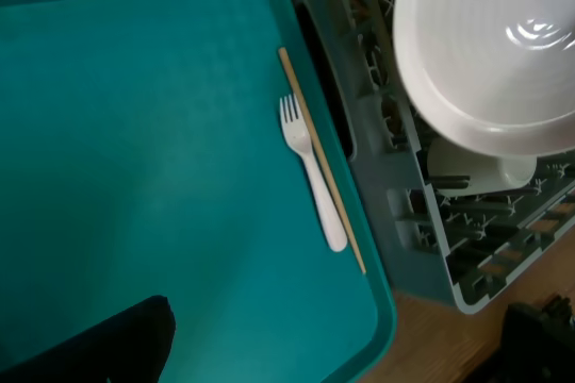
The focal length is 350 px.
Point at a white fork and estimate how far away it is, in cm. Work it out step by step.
Position in the image: (296, 133)
Edges: (283, 97), (339, 251)
Size in the image = sqrt((339 - 283)^2 + (251 - 97)^2) = 164 px
True size: about 15.9 cm
Depth = focal length * true size / size in the image = 350 * 15.9 / 164 = 33.9 cm
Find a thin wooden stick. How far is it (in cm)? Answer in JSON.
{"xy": [281, 51], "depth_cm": 31.6}
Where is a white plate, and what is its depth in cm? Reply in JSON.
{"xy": [527, 79], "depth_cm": 23.3}
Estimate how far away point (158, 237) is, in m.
0.27
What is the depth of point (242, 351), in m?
0.31
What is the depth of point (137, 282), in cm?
26.7
